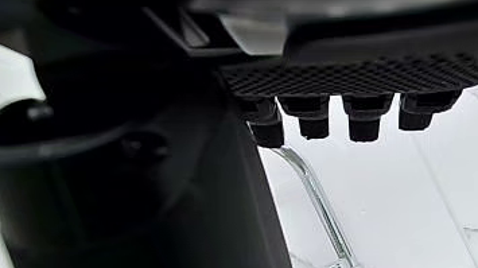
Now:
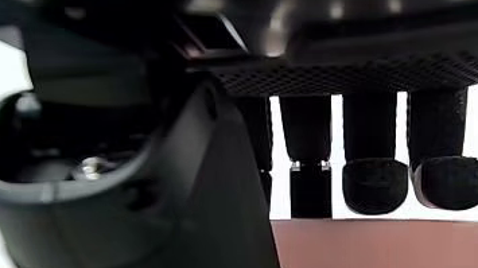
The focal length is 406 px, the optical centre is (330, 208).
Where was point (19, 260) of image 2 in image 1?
on the gripper
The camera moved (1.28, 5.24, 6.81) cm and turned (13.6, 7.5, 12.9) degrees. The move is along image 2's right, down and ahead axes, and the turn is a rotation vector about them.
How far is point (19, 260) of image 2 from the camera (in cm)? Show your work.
Same point in image 1: it moves with the camera, so can't triangulate
Estimated depth ≈ 4.9 cm
